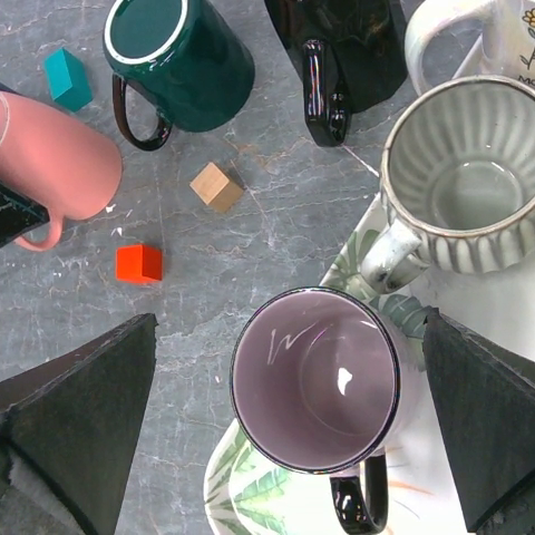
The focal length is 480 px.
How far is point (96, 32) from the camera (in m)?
0.471
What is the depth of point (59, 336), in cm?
41.6
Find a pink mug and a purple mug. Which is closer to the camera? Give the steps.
Pink mug: at (52, 156), depth: about 34.6 cm
Purple mug: at (314, 379), depth: about 30.7 cm
Compare the depths: 30.7 < 34.6
Closer to the camera: purple mug
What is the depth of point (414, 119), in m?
0.259
